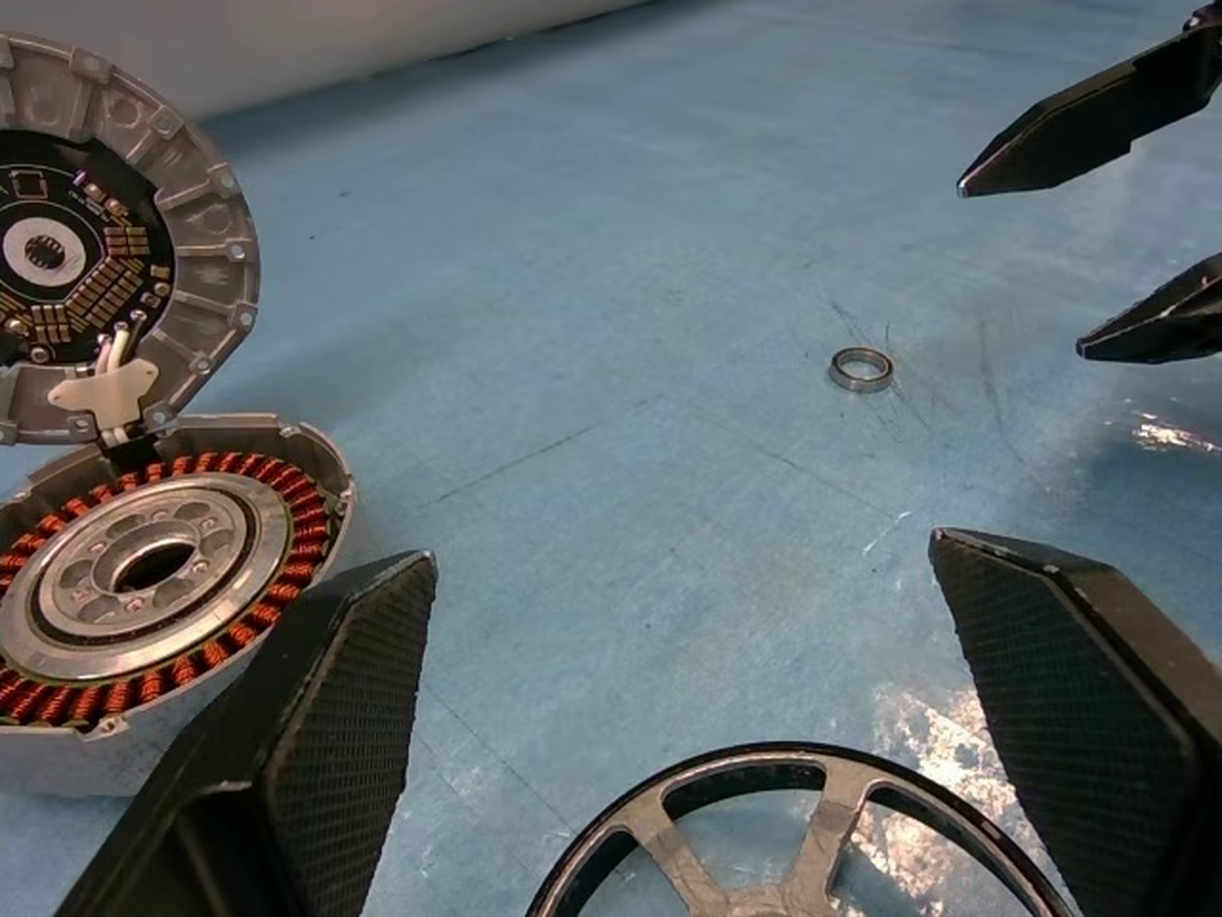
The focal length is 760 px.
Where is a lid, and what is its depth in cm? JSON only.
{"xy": [128, 249], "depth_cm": 17.4}
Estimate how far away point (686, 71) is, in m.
0.511
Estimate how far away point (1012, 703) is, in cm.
8.6
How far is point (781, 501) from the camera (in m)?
0.214
